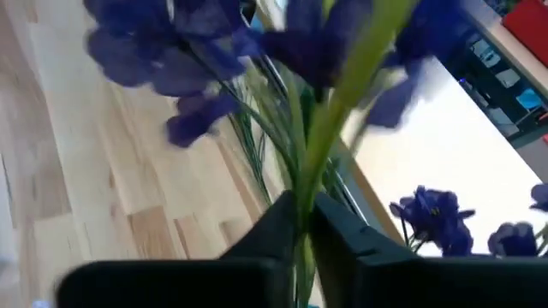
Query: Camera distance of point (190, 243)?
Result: Around 12.3 inches.
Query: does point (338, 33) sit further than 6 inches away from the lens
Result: Nope.
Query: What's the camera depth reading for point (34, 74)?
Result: About 13.1 inches.
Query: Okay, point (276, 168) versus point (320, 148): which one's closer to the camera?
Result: Point (320, 148) is the nearer one.
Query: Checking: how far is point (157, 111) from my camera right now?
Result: Around 15.0 inches.
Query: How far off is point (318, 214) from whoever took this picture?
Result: Roughly 3.5 inches.
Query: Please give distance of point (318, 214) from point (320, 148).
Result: I get 0.8 inches.
